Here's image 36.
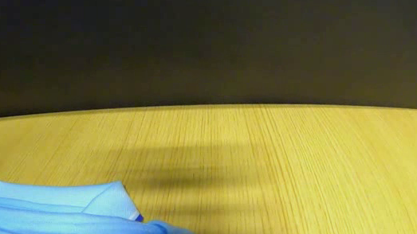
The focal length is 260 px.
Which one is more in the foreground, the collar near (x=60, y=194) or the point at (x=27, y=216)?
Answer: point at (x=27, y=216)
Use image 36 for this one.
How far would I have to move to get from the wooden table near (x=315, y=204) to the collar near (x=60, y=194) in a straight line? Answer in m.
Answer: 0.197
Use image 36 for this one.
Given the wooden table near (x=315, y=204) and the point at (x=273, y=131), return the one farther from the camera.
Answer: point at (x=273, y=131)
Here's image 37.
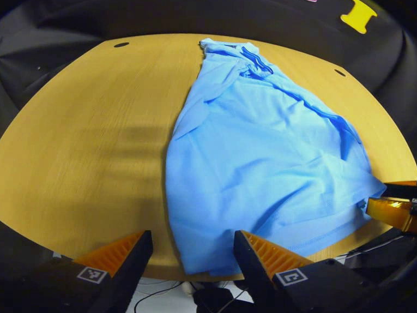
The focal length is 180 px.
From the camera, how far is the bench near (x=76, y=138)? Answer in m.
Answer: 0.182
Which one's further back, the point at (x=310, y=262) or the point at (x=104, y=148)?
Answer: point at (x=104, y=148)
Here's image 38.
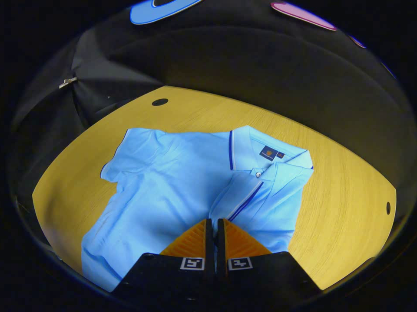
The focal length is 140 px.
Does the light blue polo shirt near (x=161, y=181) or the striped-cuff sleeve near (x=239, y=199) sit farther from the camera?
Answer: light blue polo shirt
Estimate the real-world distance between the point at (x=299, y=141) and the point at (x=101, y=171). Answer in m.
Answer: 0.409
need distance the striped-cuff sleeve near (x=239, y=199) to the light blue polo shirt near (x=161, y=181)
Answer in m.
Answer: 0.115
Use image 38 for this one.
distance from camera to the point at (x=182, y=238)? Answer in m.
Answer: 0.094
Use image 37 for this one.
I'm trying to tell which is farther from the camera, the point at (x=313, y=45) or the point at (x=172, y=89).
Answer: point at (x=313, y=45)
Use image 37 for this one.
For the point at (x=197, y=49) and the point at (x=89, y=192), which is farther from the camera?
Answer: point at (x=197, y=49)
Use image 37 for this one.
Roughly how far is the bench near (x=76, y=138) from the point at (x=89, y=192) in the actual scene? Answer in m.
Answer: 0.096
